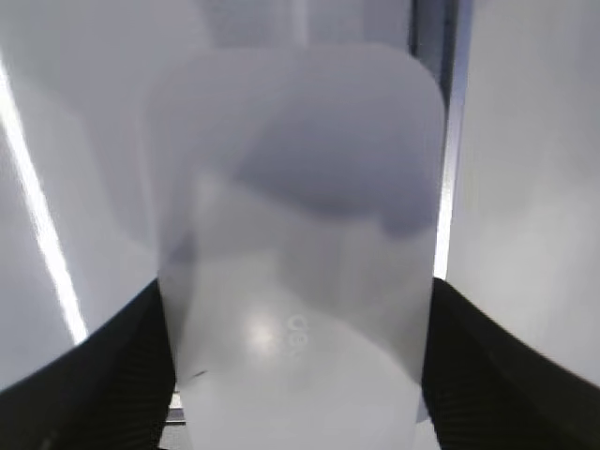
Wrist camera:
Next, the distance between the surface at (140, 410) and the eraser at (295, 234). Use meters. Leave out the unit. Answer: 0.045
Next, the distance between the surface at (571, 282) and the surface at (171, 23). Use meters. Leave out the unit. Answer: 0.189
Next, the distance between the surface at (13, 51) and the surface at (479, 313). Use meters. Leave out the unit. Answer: 0.162
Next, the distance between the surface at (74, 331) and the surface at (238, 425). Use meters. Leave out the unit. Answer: 0.121
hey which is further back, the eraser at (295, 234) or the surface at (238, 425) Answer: surface at (238, 425)
